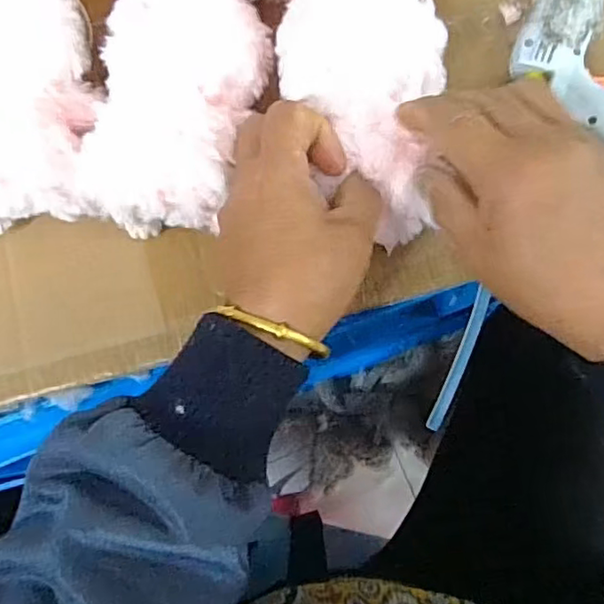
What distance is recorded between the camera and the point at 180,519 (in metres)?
0.243

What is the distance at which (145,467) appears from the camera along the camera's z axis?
0.246 meters

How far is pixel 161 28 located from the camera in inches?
12.99

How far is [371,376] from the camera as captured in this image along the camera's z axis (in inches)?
33.08

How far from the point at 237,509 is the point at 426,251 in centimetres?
18.5

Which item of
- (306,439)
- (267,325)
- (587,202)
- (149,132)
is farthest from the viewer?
(306,439)

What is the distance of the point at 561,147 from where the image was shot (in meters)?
0.247

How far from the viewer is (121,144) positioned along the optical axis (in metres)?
0.319

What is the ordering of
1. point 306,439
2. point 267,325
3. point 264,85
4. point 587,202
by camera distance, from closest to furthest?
point 587,202
point 267,325
point 264,85
point 306,439

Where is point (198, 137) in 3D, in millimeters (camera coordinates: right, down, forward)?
(-52, -86, 313)

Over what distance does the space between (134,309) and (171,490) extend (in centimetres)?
15.8

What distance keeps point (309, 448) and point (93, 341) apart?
20.59 inches

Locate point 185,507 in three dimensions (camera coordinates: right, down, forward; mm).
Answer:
(-46, 83, 244)

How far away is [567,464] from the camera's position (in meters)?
0.477

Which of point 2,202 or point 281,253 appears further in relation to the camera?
point 2,202

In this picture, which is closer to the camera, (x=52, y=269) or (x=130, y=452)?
(x=130, y=452)

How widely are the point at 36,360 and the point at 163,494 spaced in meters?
0.168

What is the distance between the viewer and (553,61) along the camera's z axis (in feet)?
1.073

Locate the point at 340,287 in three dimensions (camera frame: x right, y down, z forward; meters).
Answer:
(0.020, -0.007, 0.292)

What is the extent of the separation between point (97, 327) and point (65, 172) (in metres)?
0.093

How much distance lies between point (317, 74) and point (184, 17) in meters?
0.079

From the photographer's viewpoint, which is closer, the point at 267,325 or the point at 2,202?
the point at 267,325

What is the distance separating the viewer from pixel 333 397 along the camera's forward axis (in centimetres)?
83.8
